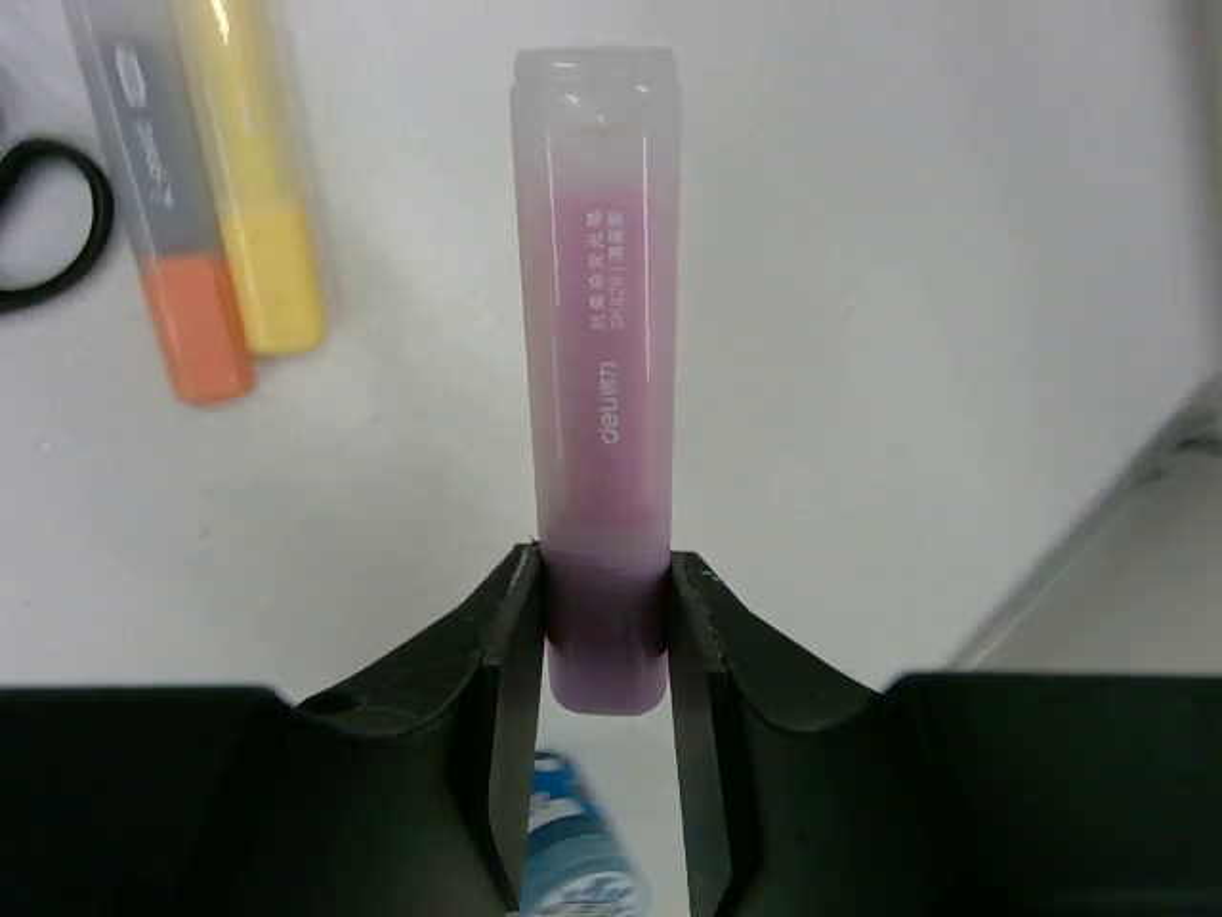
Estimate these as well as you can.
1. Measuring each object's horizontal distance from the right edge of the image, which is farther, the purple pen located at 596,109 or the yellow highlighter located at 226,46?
the yellow highlighter
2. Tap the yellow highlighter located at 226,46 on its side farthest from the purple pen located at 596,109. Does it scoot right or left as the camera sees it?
right
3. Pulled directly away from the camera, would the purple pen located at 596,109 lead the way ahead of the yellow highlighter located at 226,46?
no
